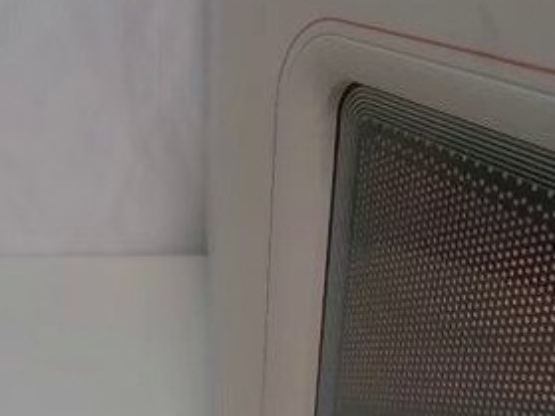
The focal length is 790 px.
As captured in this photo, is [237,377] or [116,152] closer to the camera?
[237,377]

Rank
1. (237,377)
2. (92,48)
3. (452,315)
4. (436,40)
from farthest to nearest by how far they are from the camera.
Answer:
(92,48) > (237,377) > (452,315) > (436,40)

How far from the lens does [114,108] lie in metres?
0.533

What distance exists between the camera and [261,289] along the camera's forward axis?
0.266m

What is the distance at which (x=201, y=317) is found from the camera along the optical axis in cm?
50.5

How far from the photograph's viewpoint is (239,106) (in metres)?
0.251

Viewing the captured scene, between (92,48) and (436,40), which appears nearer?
(436,40)

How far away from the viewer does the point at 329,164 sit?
0.777 feet

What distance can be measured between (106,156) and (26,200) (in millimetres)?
65

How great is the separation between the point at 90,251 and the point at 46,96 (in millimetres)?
118

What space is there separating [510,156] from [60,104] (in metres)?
0.404

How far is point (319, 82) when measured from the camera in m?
0.223

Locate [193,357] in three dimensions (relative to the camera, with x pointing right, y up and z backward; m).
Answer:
(-0.049, -0.088, -0.463)

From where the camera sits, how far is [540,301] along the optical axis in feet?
0.587

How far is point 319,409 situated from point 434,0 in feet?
0.485

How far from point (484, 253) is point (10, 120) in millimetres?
415

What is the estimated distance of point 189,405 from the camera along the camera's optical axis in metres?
0.423

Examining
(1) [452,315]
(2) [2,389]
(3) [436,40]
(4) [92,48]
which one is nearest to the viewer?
(3) [436,40]

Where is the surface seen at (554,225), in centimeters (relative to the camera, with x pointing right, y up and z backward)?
(6.0, -0.4, -17.4)

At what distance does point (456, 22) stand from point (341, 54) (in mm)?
44

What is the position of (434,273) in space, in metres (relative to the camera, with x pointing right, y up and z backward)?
(0.040, -0.017, -0.202)

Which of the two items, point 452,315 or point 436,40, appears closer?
point 436,40

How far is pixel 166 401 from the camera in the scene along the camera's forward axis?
1.390 feet
